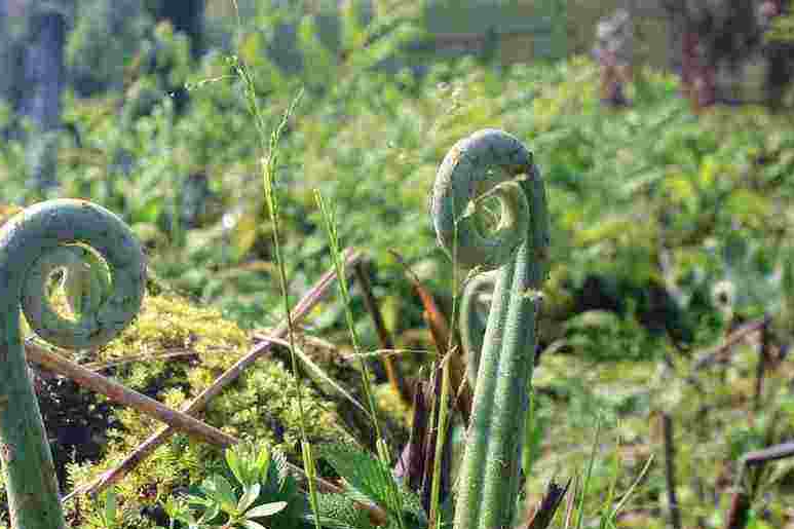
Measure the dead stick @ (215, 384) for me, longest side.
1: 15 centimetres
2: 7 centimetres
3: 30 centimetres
1
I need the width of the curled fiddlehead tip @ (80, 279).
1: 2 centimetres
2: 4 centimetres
2
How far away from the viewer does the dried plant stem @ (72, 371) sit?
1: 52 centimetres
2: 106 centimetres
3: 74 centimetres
1
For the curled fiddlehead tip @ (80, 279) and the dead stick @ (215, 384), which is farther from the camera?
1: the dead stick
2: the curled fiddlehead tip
1
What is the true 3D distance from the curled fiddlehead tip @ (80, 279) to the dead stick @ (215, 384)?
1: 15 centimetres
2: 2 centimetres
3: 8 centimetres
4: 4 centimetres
1
